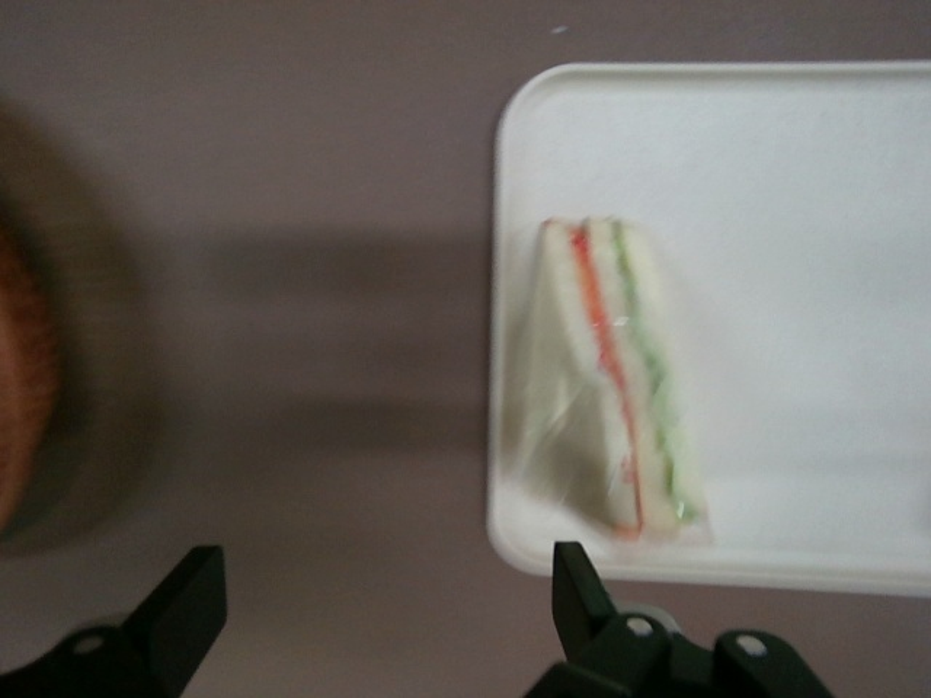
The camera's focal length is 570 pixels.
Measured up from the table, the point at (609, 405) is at 2.0 cm.
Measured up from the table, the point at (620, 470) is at 2.8 cm.
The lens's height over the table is 29.2 cm.
